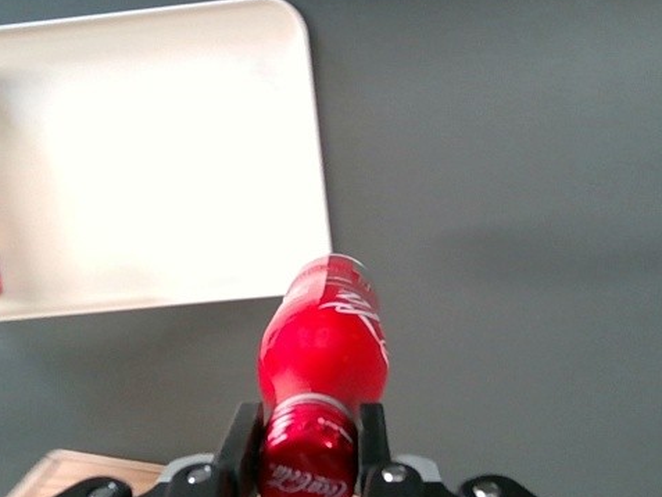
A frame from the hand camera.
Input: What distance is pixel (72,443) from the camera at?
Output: 57 cm
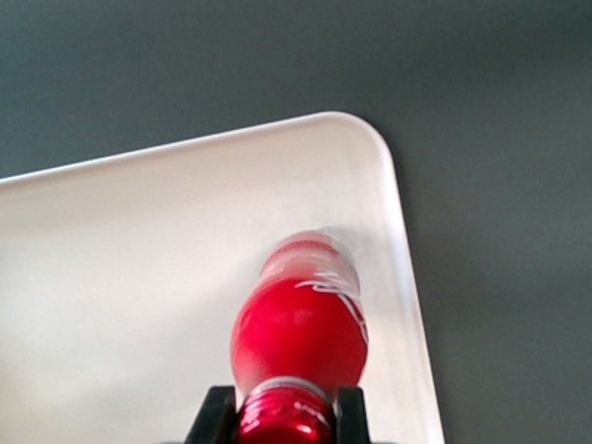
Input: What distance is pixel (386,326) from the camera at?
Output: 33 cm
